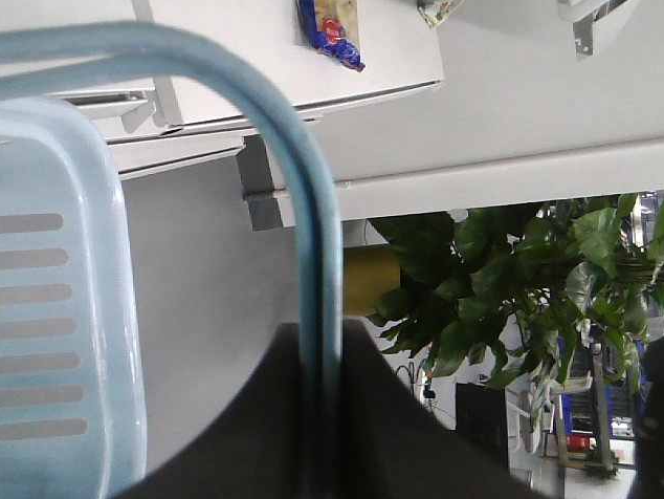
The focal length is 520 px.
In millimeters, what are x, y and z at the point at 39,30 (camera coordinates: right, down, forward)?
(-189, -141, 327)

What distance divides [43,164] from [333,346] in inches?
8.19

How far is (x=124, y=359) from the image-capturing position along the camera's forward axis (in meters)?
0.28

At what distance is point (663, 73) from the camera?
1.07 meters

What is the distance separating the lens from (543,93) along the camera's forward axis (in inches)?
46.39

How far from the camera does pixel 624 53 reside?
109.4cm

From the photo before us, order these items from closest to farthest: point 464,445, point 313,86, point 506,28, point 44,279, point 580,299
1. point 464,445
2. point 44,279
3. point 313,86
4. point 506,28
5. point 580,299

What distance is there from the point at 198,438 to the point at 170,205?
132.3 cm

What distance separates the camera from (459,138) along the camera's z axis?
1.28m

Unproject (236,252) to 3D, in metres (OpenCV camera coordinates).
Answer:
(-0.293, 0.008, 1.572)

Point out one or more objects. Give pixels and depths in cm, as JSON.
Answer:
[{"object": "plant", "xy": [521, 282], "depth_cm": 164.7}]

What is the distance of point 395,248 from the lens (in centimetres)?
175.1

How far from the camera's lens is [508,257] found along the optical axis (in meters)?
1.58

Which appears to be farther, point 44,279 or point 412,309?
point 412,309

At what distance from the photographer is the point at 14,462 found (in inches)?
11.48

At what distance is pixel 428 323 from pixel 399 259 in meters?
0.24

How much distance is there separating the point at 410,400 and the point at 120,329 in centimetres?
21.9
